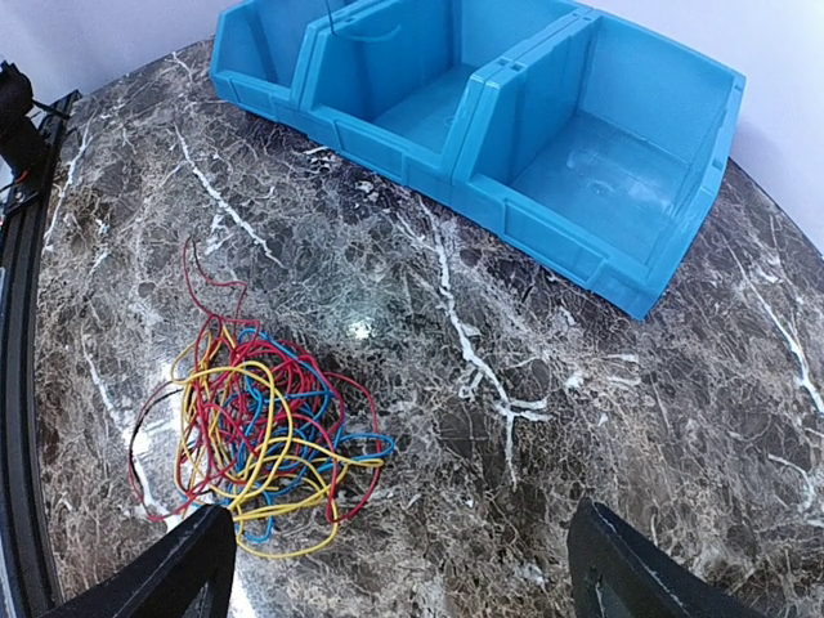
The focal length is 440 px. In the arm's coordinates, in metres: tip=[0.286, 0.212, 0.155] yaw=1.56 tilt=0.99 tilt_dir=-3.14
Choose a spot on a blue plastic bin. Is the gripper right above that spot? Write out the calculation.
Blue plastic bin: at (568, 128)
Spot straight below the gripper: (410, 544)
Offset right in the picture ≈ 0.160 m
Offset up in the picture ≈ 0.345 m
Picture right, in the arm's axes = (cos(yaw), sin(yaw)) = (cos(1.56), sin(1.56)) = (0.011, 1.000)
Picture up, in the arm's axes = (-sin(yaw), cos(yaw)) = (-1.000, 0.011)
Move = offset right × picture right + offset up × picture up = 0.160 × (0.011, 1.000) + 0.345 × (-1.000, 0.011) = (-0.343, 0.164) m
Target = tip + move = (0.286, 0.212) + (-0.343, 0.164) = (-0.057, 0.376) m
Distance to move = √((-0.343)² + 0.164²) = 0.380 m
Lined up (within 0.02 m)? 0.380 ≥ 0.02, so no
